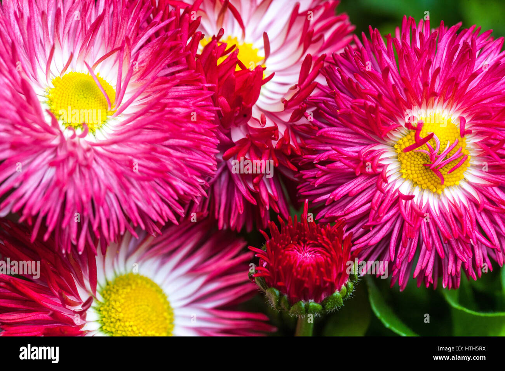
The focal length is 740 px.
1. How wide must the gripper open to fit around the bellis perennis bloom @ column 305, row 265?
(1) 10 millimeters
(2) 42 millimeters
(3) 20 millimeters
3
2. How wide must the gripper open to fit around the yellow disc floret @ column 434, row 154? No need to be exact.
14 millimeters
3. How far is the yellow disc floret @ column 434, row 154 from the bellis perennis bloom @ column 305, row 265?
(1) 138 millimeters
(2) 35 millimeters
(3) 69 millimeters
2
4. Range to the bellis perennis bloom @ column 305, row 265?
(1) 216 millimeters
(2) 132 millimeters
2
